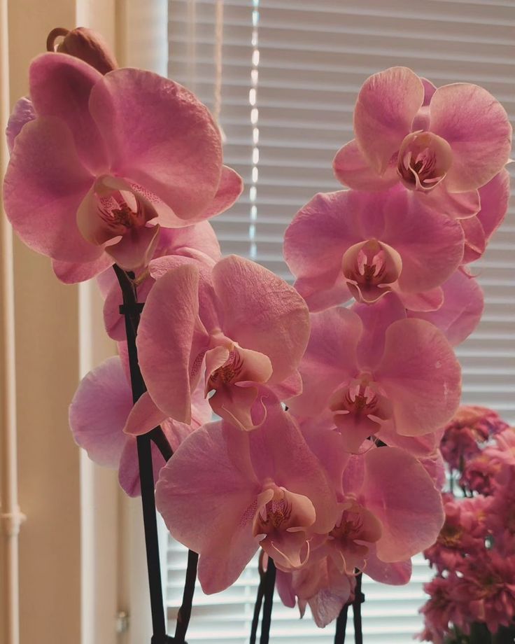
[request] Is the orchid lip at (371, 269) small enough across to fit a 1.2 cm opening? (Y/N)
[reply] N
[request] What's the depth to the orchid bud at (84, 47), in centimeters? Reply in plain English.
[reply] Looking through the camera, the orchid bud at (84, 47) is about 35.2 cm away.
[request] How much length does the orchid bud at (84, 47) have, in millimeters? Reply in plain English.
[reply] In real life, the orchid bud at (84, 47) is about 30 mm long.
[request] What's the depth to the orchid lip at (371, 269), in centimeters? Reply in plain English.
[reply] From the lens, the orchid lip at (371, 269) is about 38.9 cm away.
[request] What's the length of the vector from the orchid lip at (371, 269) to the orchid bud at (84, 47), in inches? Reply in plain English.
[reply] The Euclidean distance from the orchid lip at (371, 269) to the orchid bud at (84, 47) measures 6.0 in.
